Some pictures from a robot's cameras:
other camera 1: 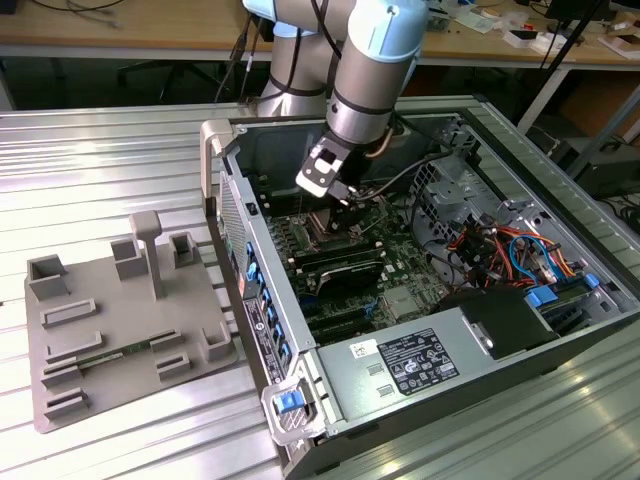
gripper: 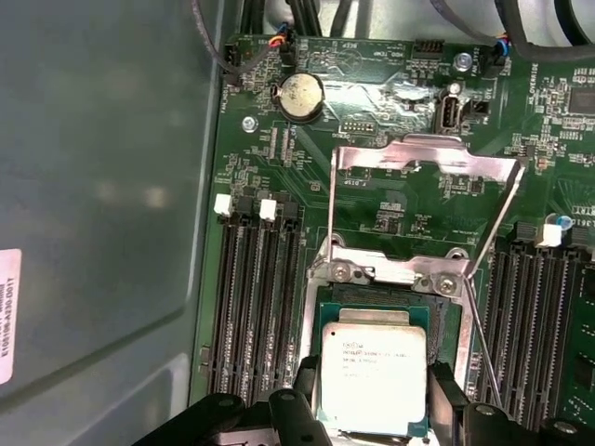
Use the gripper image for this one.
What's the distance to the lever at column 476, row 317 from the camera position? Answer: 15.6 centimetres, roughly.
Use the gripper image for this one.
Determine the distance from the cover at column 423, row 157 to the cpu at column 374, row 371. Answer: The distance is about 8.2 centimetres.
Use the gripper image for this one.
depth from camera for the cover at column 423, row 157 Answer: That's 11.7 centimetres.
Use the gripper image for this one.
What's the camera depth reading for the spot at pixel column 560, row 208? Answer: 15.8 centimetres from the camera.
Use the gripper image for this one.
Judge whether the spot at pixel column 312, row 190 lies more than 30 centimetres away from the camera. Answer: no
